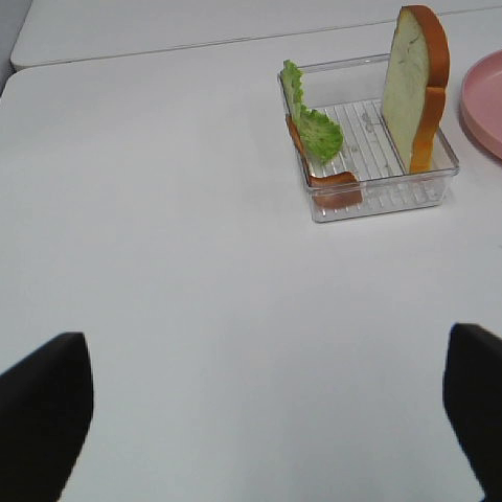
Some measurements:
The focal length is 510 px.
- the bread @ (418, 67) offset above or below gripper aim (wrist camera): up: 4.3 cm
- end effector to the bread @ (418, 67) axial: 36.1 cm
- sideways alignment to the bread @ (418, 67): right: 13.7 cm
